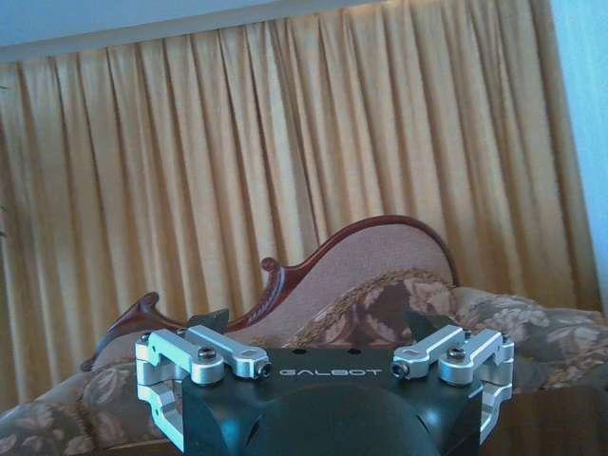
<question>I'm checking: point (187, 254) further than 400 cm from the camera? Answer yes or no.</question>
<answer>no</answer>
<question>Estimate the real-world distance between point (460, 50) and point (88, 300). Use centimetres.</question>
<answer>about 265.8 cm</answer>
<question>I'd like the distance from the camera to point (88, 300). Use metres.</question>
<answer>about 2.205 m</answer>
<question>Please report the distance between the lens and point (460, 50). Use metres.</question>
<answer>about 2.181 m</answer>
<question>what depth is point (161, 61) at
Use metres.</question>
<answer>about 2.198 m</answer>
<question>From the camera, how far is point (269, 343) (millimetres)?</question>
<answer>about 1532 mm</answer>
